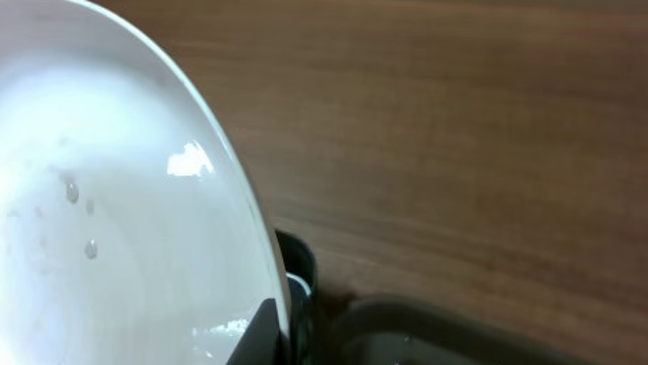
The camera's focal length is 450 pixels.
How much depth separates the spot at x=619, y=223 from the spot at x=401, y=107?
Answer:
7.7 cm
How much depth separates the spot at x=270, y=292 from the spot at x=350, y=344?
Answer:
13.6 cm
How much depth separates the spot at x=91, y=342 from the spot at x=469, y=38?
Answer:
23.7 cm
Estimate the camera's range to the spot at x=592, y=169.
Answer:
27.6 cm
